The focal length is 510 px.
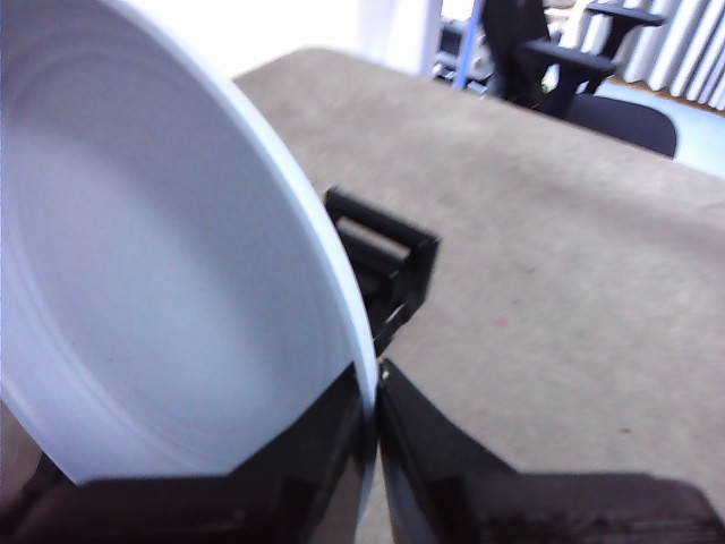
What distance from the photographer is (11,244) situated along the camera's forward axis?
0.597 feet

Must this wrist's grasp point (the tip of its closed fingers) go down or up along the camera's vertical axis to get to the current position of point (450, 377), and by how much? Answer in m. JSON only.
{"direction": "down", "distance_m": 0.062}

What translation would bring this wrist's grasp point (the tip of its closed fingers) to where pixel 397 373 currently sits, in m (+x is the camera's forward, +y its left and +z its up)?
(-0.013, -0.006, 0.003)

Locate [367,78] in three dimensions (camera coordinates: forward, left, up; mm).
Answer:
(866, 7, 326)

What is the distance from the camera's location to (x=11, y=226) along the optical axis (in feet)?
0.585

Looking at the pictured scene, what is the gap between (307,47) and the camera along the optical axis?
0.937 metres

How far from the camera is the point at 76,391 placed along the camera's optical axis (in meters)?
0.193

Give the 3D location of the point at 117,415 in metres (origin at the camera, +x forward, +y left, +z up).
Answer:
(0.192, 0.095, -0.053)

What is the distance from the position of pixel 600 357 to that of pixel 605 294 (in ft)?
0.298

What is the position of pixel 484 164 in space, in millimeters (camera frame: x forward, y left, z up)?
(697, -153, 147)

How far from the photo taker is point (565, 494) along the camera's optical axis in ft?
0.179

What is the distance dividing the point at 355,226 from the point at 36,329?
0.360m

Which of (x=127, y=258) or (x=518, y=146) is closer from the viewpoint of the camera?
(x=127, y=258)

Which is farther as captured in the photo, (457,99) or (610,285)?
(457,99)

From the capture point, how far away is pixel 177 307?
6.43 inches

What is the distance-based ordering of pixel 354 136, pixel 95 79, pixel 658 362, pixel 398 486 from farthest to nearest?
1. pixel 354 136
2. pixel 658 362
3. pixel 95 79
4. pixel 398 486

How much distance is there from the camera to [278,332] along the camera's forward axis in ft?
0.488

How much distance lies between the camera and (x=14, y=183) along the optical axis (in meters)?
0.169

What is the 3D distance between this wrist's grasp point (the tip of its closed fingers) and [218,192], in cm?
6.3

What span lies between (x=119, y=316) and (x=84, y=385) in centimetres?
3.9

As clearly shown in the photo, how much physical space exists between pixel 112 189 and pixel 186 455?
0.316 ft

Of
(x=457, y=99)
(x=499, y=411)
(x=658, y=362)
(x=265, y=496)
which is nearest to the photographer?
(x=265, y=496)

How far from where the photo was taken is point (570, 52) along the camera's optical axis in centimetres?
127.0

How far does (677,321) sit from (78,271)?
0.530 meters

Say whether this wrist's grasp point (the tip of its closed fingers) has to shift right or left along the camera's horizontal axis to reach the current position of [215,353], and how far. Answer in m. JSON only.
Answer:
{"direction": "left", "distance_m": 0.050}

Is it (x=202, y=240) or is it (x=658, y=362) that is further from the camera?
(x=658, y=362)

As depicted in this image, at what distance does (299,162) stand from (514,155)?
0.989 ft
